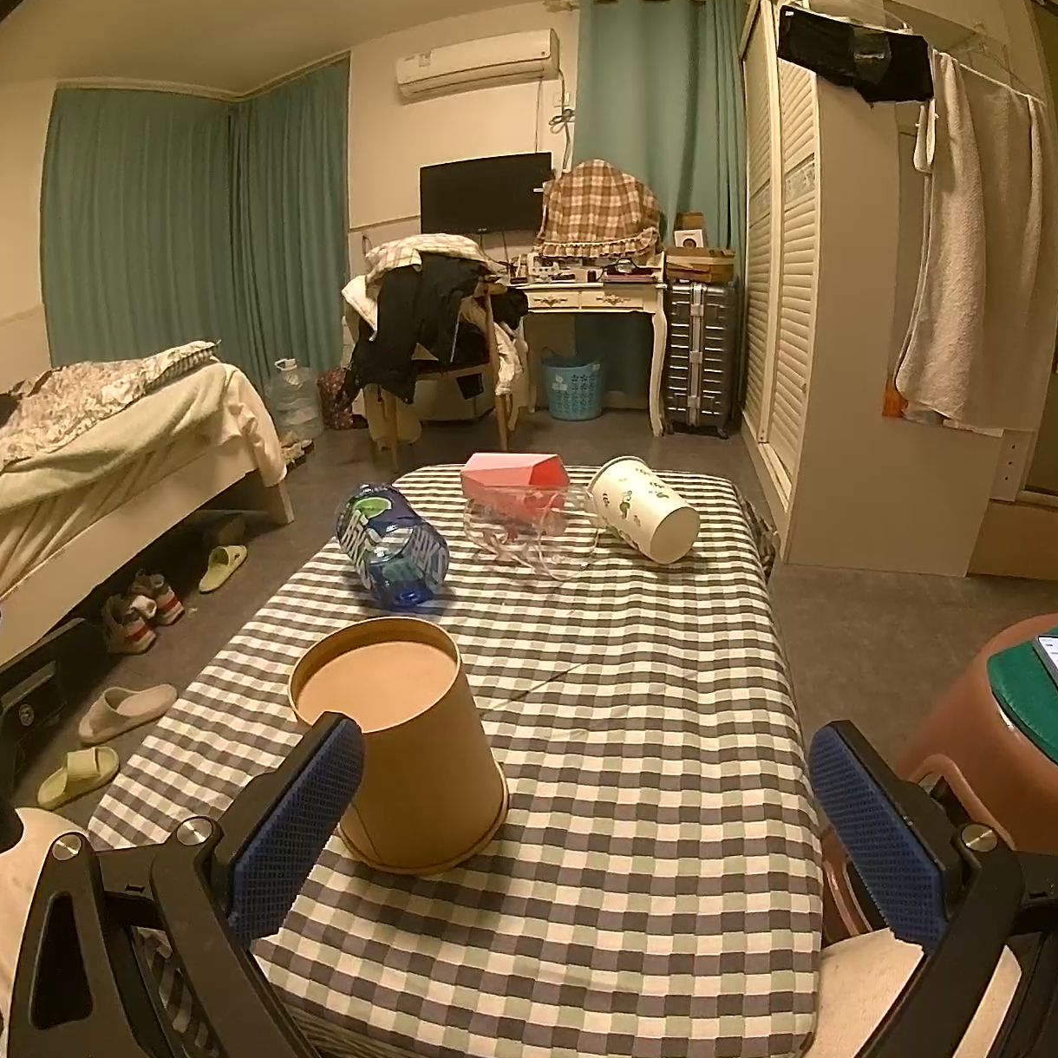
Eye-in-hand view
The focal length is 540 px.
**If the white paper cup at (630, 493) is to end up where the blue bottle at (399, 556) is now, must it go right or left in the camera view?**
Left

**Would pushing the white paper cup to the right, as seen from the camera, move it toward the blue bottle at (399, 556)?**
No

